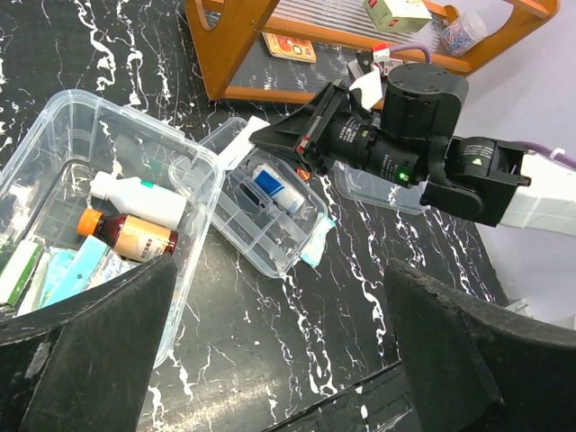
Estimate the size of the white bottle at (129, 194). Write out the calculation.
Physical size ≈ 10.3 cm
Edges: (91, 181), (183, 213)
Apparent size = √((183 - 91)² + (213 - 181)²) = 97 px
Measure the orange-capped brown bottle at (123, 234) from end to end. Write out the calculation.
Physical size ≈ 9.9 cm
Edges: (80, 219), (173, 252)
Apparent size = √((173 - 80)² + (252 - 219)²) = 99 px
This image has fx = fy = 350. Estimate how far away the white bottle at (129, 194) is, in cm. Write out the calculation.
Distance = focal length · physical size / apparent size = 350 · 10.3 / 97 = 37.2 cm
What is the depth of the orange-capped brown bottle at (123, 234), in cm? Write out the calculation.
Distance = focal length · physical size / apparent size = 350 · 9.9 / 99 = 35.0 cm
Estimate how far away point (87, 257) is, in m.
0.332
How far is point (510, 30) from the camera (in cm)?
59.9
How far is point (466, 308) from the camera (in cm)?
8.9
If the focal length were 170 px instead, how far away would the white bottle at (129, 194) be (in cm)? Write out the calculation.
Distance = focal length · physical size / apparent size = 170 · 10.3 / 97 = 18.1 cm
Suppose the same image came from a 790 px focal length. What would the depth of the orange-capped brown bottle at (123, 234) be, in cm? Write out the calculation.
Distance = focal length · physical size / apparent size = 790 · 9.9 / 99 = 79.0 cm
